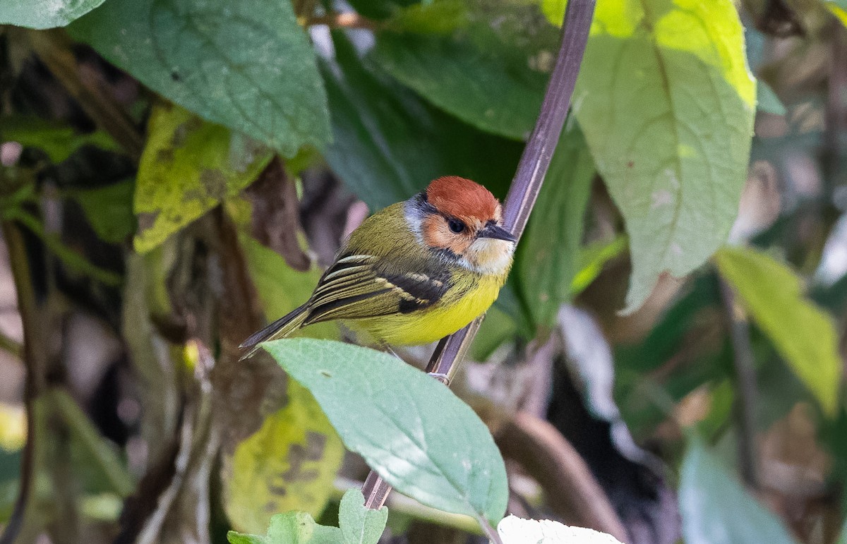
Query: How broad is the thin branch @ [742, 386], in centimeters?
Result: 0.8 centimeters
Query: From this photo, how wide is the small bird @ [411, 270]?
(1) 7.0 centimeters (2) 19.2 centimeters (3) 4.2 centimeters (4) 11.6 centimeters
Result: (3) 4.2 centimeters
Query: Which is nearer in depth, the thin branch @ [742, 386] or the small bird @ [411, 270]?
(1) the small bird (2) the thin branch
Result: (1) the small bird
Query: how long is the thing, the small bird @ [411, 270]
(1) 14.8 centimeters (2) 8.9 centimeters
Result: (2) 8.9 centimeters
